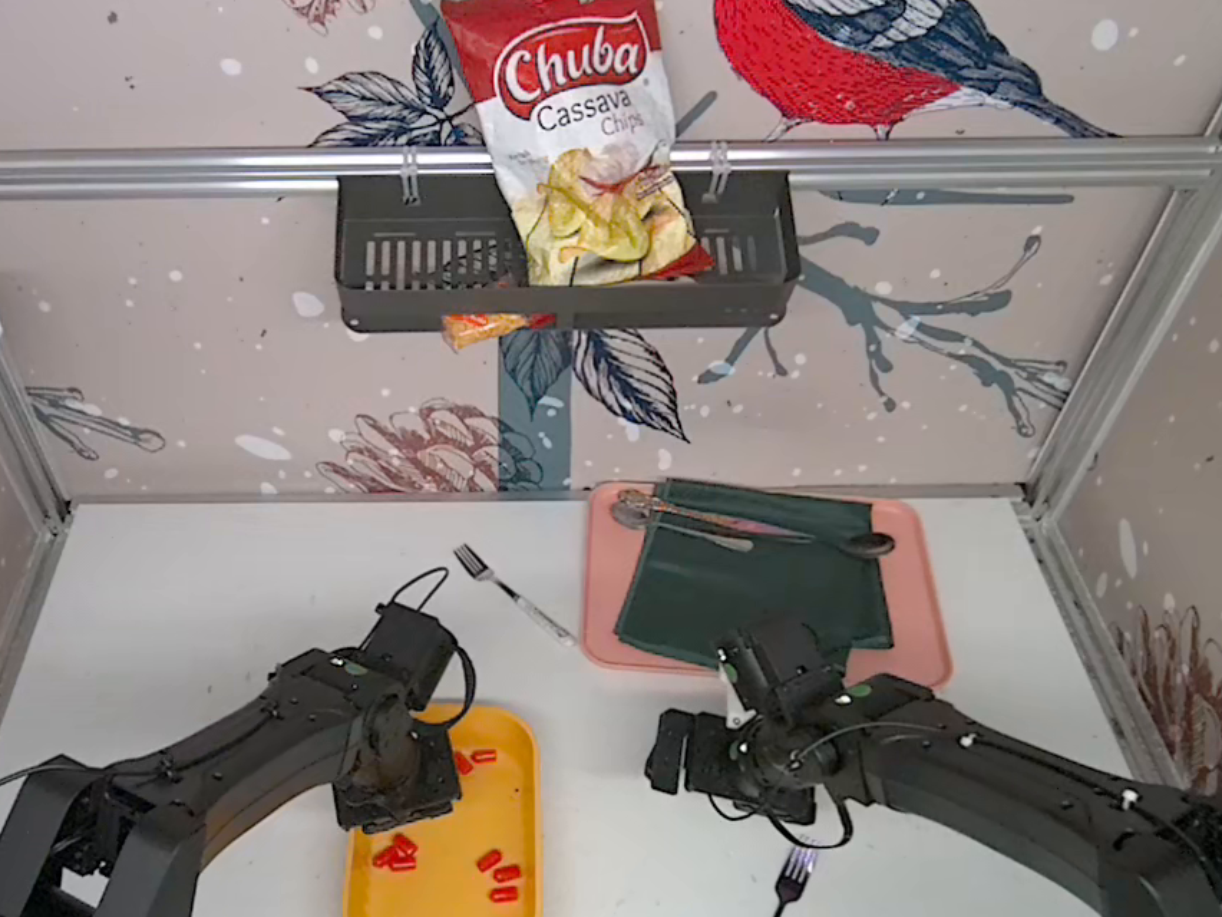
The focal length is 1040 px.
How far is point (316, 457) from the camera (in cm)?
124.7
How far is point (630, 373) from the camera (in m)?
1.178
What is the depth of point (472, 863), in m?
0.939
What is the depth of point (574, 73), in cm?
83.0
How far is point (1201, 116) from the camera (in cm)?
94.6
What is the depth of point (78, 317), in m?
1.116
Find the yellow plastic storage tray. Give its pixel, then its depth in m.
(455, 894), 0.917 m
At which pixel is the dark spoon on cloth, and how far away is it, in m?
(641, 507), 1.206 m
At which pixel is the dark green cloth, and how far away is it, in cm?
(689, 593), 114.9 cm
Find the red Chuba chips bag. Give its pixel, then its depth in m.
(571, 73), 0.830 m
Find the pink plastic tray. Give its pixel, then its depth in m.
(915, 657), 1.079 m
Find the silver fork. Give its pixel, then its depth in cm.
(562, 633), 110.1 cm
